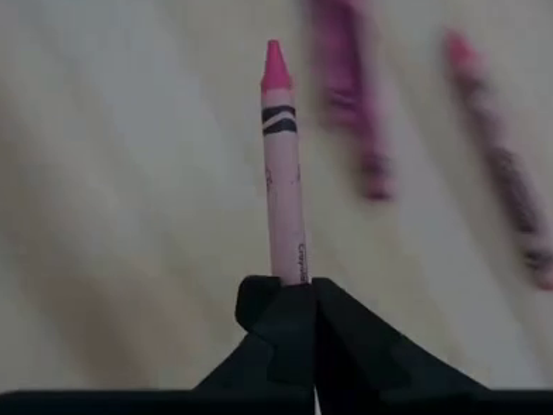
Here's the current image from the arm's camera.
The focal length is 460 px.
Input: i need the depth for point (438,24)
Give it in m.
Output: 0.153 m.
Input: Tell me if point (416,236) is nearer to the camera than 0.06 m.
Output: No.
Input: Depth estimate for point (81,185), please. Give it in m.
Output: 0.144 m.
